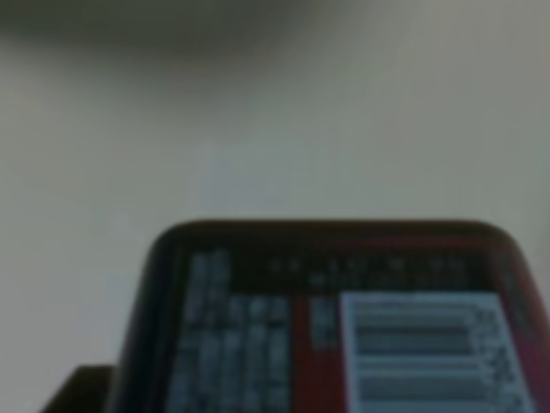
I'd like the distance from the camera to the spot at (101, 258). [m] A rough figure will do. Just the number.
0.25
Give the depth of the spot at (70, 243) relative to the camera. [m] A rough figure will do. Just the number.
0.25
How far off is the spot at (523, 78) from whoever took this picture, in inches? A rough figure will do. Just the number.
9
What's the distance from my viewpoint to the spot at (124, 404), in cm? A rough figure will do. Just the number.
10
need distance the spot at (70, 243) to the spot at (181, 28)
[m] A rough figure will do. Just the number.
0.05
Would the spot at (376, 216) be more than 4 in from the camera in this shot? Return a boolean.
true
